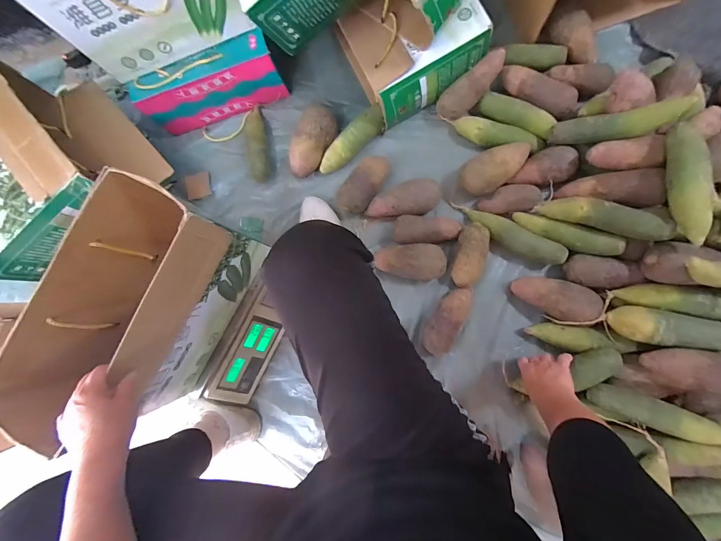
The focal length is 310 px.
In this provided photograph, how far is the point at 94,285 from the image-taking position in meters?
0.477

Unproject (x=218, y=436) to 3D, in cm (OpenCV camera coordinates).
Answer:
(-29.1, 33.9, 63.1)

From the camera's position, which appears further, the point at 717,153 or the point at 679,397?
the point at 679,397

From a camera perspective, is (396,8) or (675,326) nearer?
(675,326)

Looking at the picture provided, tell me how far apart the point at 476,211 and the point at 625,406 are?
0.463m

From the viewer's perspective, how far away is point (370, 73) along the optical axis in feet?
2.142

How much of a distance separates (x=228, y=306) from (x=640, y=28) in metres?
1.113

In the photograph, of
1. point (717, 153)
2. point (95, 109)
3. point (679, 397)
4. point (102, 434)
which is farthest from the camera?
point (95, 109)

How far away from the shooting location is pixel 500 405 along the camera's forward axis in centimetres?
67.8

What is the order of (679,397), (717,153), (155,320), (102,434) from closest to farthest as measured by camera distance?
(102,434), (155,320), (717,153), (679,397)

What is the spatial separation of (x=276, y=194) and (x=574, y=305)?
28.23 inches

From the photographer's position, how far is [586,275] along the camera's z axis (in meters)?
0.627

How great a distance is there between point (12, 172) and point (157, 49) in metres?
0.375

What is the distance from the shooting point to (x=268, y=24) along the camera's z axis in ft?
1.776

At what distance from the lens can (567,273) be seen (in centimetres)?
65.2

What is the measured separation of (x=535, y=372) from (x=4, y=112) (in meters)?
1.098

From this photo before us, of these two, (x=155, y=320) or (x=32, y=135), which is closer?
(x=155, y=320)

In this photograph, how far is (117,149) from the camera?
2.339ft

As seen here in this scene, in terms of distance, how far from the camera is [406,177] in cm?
78.3

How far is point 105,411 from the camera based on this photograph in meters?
0.350

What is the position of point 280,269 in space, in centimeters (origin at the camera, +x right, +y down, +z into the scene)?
(-8.4, -0.1, 32.0)

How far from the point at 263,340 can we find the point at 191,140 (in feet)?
1.908

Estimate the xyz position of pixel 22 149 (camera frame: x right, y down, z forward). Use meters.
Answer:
(-0.612, -0.219, 0.558)
